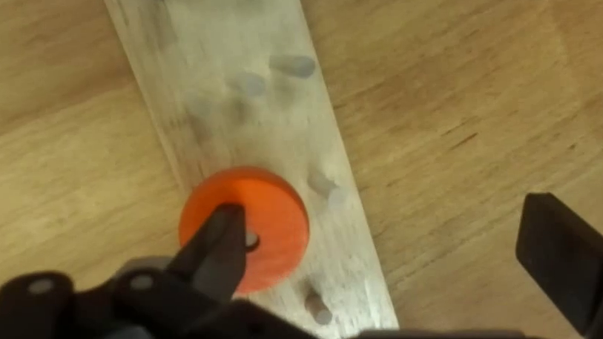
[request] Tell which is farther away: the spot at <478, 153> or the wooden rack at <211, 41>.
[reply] the spot at <478, 153>
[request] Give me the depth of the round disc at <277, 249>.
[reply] 0.163 meters
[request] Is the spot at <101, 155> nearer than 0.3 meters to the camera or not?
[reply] yes
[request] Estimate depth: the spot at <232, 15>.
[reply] 0.160 meters
